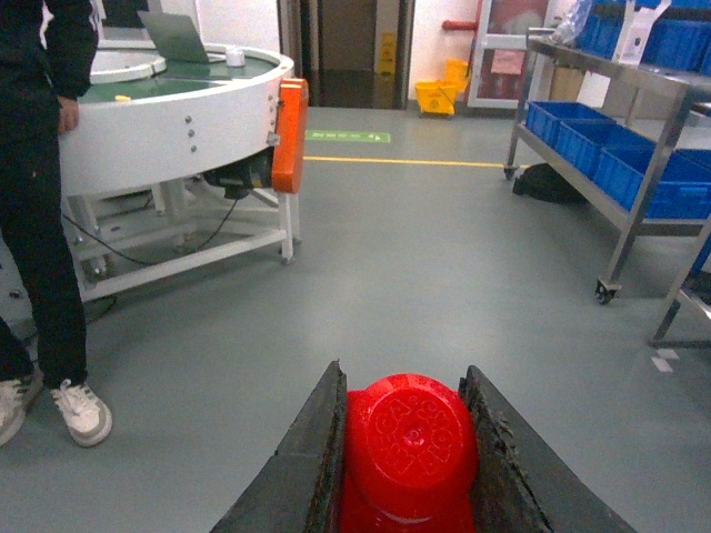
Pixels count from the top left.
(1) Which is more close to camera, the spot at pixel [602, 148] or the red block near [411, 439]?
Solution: red block near [411, 439]
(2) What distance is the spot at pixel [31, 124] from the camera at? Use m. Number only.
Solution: 1.02
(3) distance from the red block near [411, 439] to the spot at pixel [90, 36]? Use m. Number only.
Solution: 1.43
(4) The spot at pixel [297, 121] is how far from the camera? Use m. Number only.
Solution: 1.71
